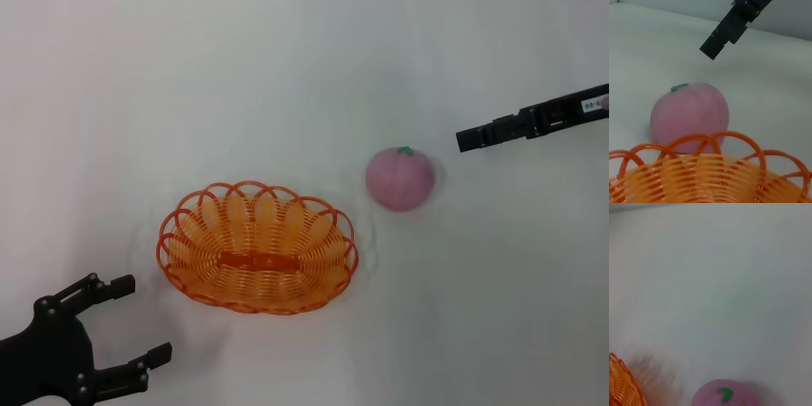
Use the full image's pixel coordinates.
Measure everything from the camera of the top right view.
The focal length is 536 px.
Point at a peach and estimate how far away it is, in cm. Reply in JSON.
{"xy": [689, 115], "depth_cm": 39.0}
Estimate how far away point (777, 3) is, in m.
0.814
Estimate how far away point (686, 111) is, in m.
0.391
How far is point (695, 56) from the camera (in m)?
0.654
